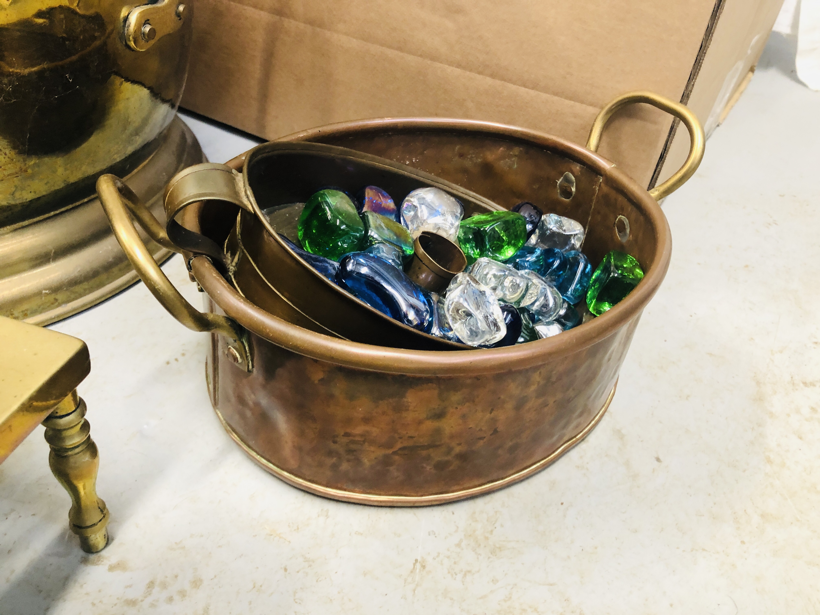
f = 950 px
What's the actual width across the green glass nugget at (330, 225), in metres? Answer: Around 0.035 metres across.
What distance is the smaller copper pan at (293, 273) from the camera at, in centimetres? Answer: 44.0 centimetres.
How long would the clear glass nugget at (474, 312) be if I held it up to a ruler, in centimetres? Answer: 3.9 centimetres, roughly.
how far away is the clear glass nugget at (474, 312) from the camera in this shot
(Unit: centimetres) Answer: I'd estimate 48.3 centimetres.
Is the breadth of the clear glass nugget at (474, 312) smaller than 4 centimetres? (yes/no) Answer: Yes.
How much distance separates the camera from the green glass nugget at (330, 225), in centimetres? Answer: Its depth is about 50.7 centimetres.
